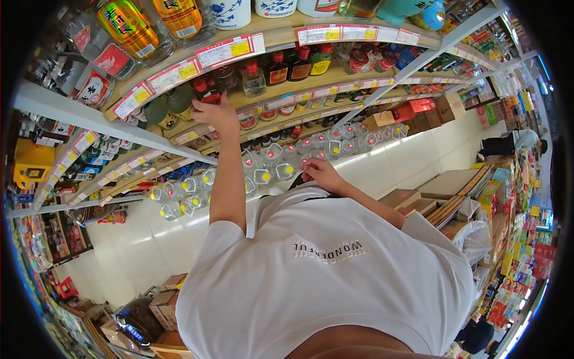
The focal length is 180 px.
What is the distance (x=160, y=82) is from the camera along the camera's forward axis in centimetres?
22.5

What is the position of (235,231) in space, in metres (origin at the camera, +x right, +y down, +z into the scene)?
(-0.106, 0.105, 0.366)

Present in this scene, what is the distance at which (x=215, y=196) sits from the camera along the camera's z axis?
1.411ft

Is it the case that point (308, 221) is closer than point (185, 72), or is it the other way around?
point (185, 72)

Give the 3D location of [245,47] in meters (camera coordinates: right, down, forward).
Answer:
(-0.066, -0.217, 0.236)

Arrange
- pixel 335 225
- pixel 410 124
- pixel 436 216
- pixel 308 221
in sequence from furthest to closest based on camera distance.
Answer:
pixel 410 124, pixel 436 216, pixel 308 221, pixel 335 225

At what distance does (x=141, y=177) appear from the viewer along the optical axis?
2.568ft

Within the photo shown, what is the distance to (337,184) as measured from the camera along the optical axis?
0.482 meters

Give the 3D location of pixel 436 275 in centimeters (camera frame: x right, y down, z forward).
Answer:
(20.0, 12.6, 15.6)

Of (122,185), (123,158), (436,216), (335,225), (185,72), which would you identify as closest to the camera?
(185,72)

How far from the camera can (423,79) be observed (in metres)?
0.597

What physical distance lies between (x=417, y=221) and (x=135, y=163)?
86.9 cm

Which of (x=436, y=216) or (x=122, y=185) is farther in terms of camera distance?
(x=436, y=216)

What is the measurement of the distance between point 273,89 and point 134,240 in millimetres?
2143

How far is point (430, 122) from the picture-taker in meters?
1.212

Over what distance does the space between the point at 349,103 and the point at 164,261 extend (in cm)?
221.8

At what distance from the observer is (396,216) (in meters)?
0.413

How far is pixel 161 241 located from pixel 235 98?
5.863 feet

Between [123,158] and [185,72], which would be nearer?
[185,72]

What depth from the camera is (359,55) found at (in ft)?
1.474

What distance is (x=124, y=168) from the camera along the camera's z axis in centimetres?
51.3

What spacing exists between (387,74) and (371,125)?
80.2 centimetres

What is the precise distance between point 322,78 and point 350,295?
0.589m
